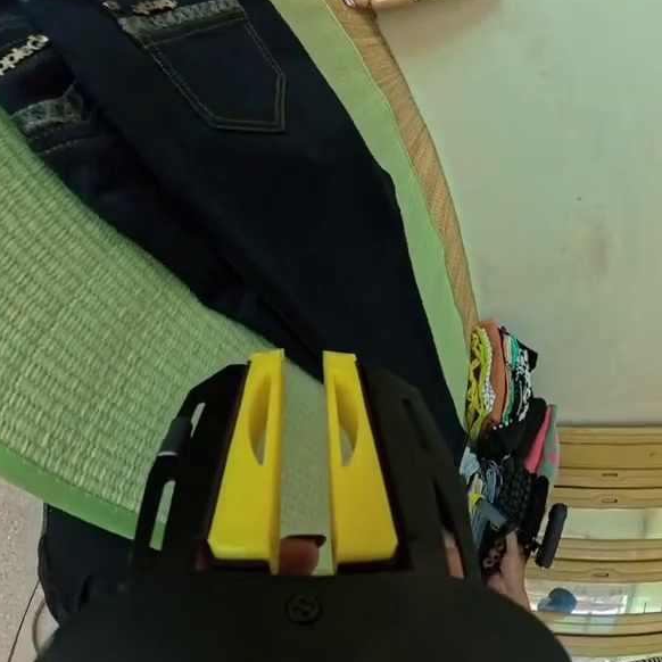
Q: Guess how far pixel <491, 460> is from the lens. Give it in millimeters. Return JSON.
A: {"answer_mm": 1030}
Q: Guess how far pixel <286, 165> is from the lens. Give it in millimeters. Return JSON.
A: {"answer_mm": 333}
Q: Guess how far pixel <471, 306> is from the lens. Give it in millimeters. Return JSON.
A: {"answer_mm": 1274}
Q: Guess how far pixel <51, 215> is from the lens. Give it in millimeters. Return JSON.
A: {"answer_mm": 159}
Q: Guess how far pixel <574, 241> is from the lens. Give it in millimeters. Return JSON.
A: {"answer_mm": 1000}
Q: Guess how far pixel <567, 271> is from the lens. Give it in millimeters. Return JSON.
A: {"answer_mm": 1096}
